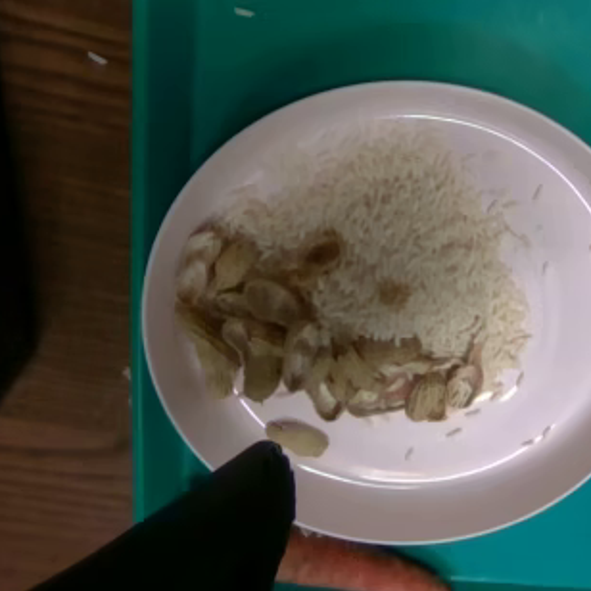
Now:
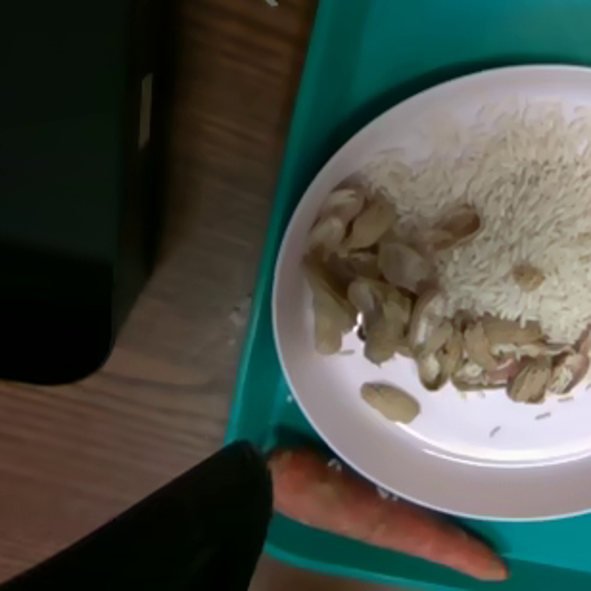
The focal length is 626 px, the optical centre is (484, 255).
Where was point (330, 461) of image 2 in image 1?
hidden
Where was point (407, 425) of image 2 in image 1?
[318, 458]
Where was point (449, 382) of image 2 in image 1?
[346, 410]
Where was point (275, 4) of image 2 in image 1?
[104, 62]
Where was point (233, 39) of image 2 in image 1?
[70, 102]
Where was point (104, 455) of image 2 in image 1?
[26, 529]
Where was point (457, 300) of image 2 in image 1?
[330, 327]
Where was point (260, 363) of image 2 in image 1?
[152, 416]
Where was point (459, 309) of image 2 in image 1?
[332, 337]
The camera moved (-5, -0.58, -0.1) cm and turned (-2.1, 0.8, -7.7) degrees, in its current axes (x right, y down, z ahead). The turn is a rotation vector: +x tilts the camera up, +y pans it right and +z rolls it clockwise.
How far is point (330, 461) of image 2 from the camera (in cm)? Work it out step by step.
In image 1: hidden, so can't triangulate
Depth ~ 26.8 cm
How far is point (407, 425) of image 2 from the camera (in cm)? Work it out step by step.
In image 1: (318, 458)
Lens distortion: small
Corrected for the turn = (318, 458) rotated by (2.1, -0.8, 7.7) degrees = (286, 409)
Parallax in x = 286 - 407 = -121 px
Pixels from centre = 286 - 484 = -198 px
Depth = (focal length * move right - pixels from centre * move ahead) / parallax = (626 * (-5) - (-198) * (-0.1)) / (-121) = (-3130 - 19.8) / (-121) = -3149.8 / (-121) = 26.0 cm
